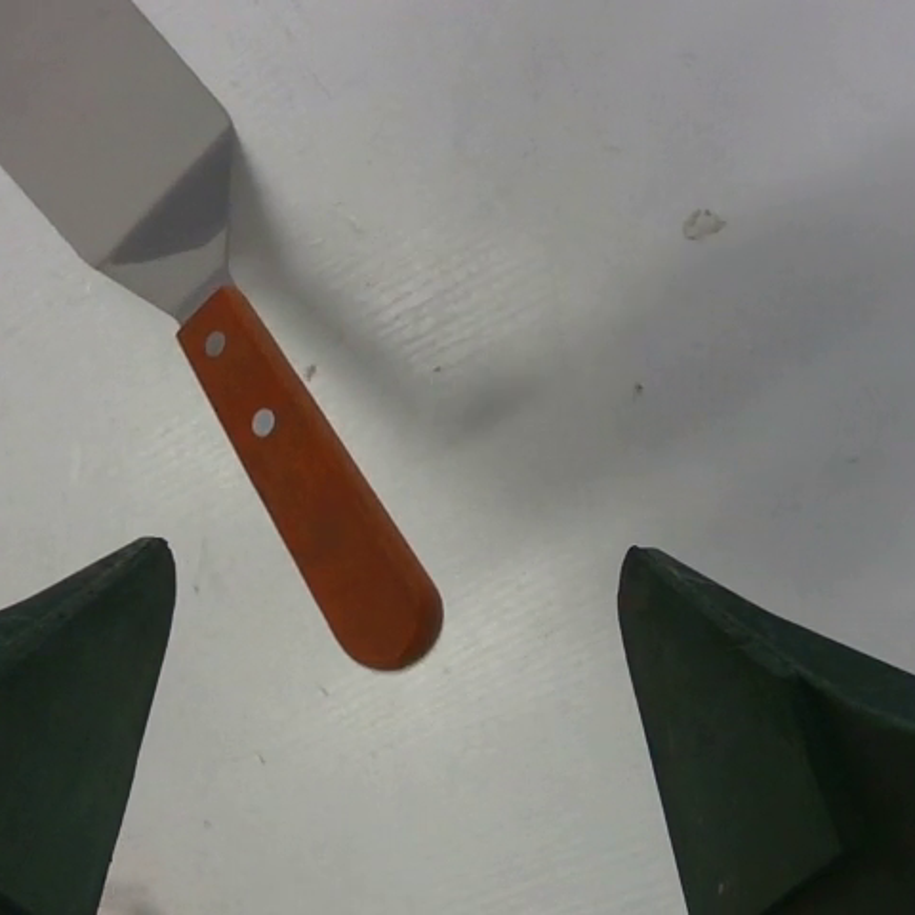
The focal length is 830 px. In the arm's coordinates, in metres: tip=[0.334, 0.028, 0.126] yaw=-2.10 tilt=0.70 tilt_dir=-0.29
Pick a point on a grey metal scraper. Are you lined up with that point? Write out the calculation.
Grey metal scraper: pixel (61, 77)
Spot straight below the gripper: (476, 436)
Gap right in the image ≈ -0.142 m
Gap up in the image ≈ 0.118 m
Image right, in the arm's axes = (cos(yaw), sin(yaw)) = (cos(-2.10), sin(-2.10)) = (-0.505, -0.863)
Image up, in the arm's axes = (-sin(yaw), cos(yaw)) = (0.863, -0.505)
Move = gap right × image right + gap up × image up = -0.142 × (-0.505, -0.863) + 0.118 × (0.863, -0.505) = (0.174, 0.063) m
Target = tip + move = (0.334, 0.028) + (0.174, 0.063) = (0.508, 0.091) m
Distance to move = √(0.174² + 0.063²) = 0.185 m
Lined up (within 0.02 m)? 0.185 ≥ 0.02, so no
